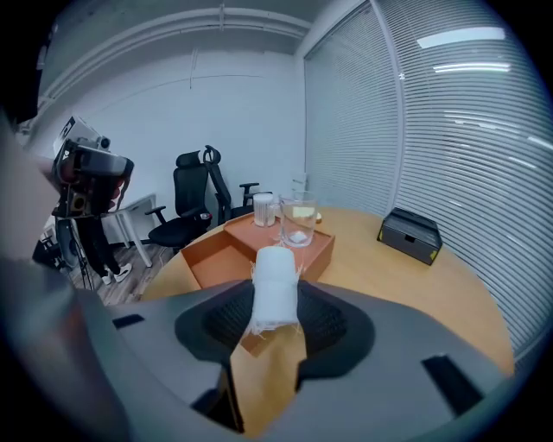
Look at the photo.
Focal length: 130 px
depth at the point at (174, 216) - 1482 millimeters
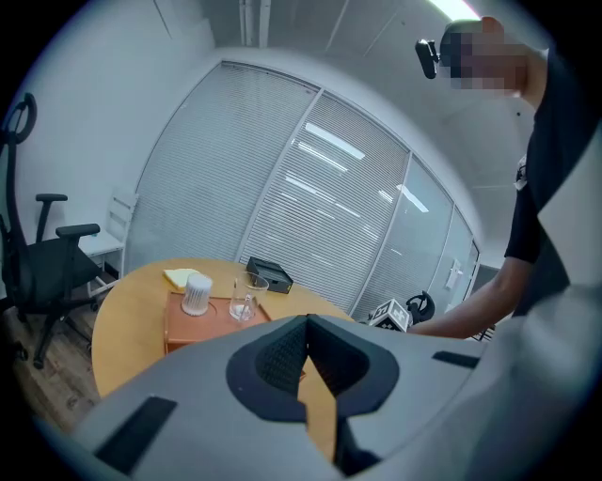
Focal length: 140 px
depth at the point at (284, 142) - 956 millimeters
